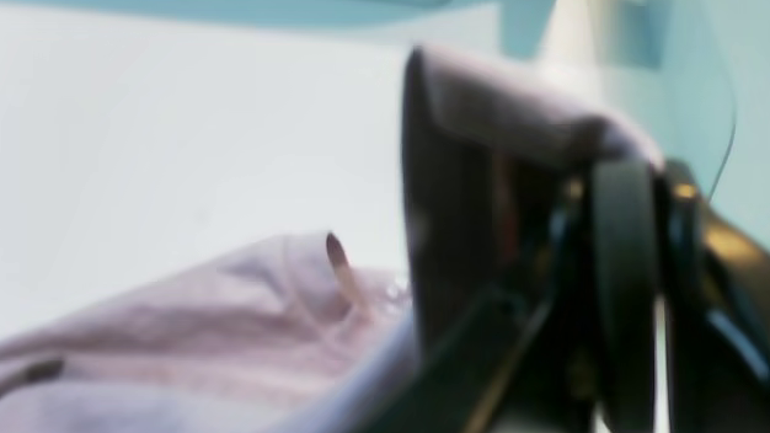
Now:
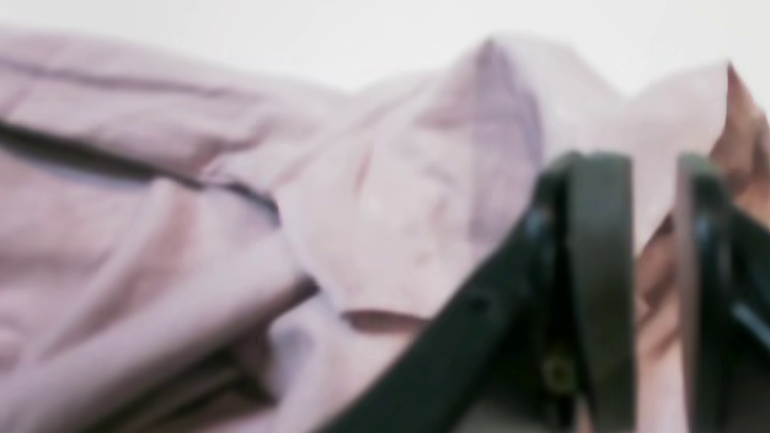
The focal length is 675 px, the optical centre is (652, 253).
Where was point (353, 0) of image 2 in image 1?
[119, 104]
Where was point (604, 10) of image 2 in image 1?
[309, 97]
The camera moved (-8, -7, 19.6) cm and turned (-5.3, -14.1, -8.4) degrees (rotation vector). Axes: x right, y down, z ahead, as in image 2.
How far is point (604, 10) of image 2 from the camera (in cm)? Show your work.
Same point in image 1: (309, 97)
Lens distortion: small
Corrected for the turn = (309, 97) rotated by (5.3, 14.1, 8.4) degrees = (520, 11)
Disparity in x = 520 - 604 = -84 px
Pixels from centre = 520 - 652 = -132 px
Depth = (focal length * move right - pixels from centre * move ahead) / disparity = (675 * (-8) - (-132) * 19.6) / (-84) = (-5400 - (-2587.2)) / (-84) = -2812.8 / (-84) = 33.5 cm
